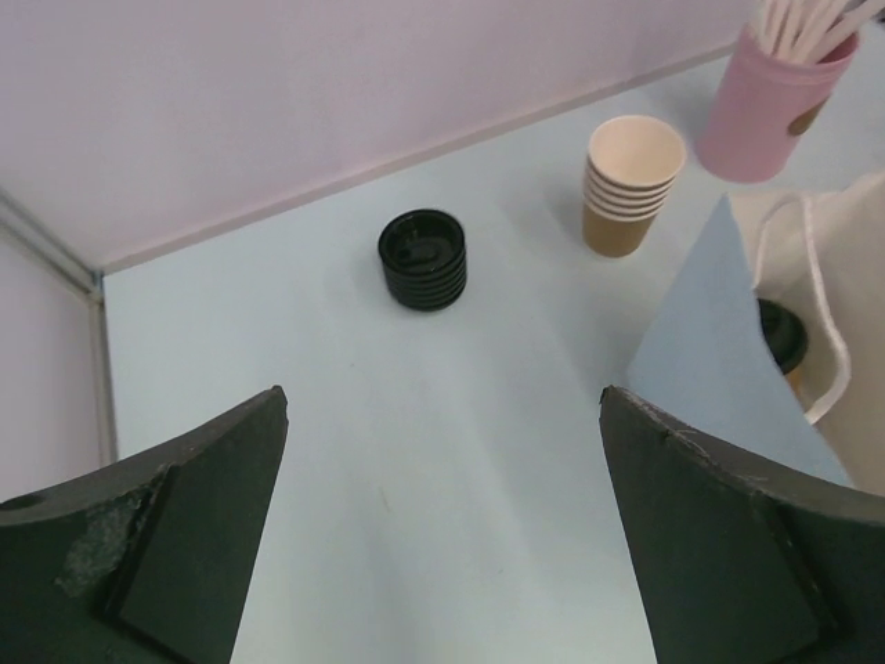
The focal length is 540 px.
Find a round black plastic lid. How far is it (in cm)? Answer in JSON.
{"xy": [784, 332], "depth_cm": 39.0}
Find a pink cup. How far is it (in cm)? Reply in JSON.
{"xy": [769, 97], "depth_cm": 54.5}
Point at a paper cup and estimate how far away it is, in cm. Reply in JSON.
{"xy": [638, 152], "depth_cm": 53.9}
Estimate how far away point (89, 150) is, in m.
0.552
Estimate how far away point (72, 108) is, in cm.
51.4
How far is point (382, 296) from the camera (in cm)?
60.8
